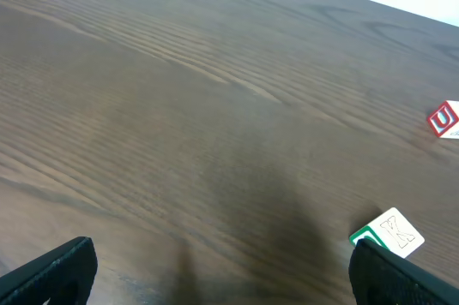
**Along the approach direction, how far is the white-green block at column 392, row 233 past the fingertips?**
7.9 cm.

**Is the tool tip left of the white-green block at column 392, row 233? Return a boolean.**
True

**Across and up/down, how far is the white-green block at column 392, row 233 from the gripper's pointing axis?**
12.1 cm to the right / 6.3 cm down.

